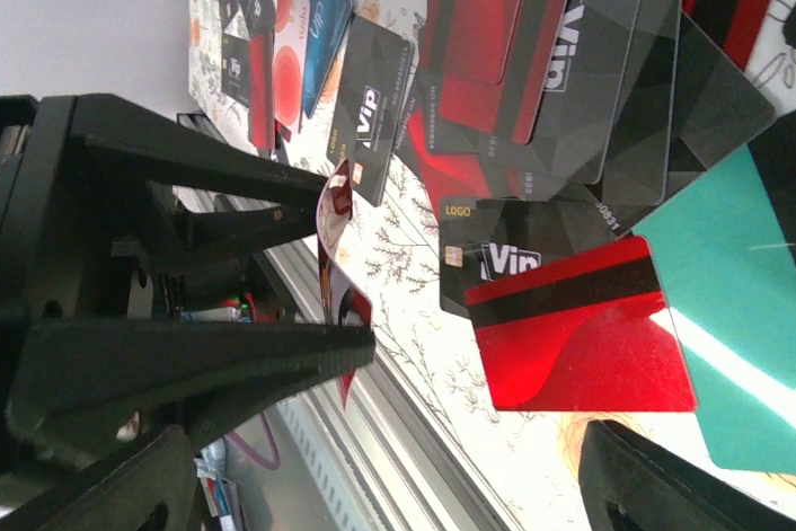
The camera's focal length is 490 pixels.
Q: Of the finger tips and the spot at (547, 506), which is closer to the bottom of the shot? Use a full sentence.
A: The spot at (547, 506) is nearer the bottom of the shot than the finger tips.
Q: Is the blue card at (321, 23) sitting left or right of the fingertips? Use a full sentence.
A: To reach the blue card at (321, 23), the hand has to go left.
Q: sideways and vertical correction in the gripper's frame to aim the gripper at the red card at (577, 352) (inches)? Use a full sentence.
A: In gripper coordinates, pointing the fingers straight at the red card at (577, 352) calls for a shift of 2.6 inches to the right and 1.0 inches down.
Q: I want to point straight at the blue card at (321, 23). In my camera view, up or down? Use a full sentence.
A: As shown by the wrist cam, the gripper reaches the blue card at (321, 23) in aim by moving up.
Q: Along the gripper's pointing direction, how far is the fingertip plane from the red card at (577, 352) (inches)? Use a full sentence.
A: The forward offset of the red card at (577, 352) from the gripper's fingertips along the tool axis is 2.8 inches.
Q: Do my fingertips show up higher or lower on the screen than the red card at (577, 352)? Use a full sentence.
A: In the frame, the fingertips appear lower than the red card at (577, 352).
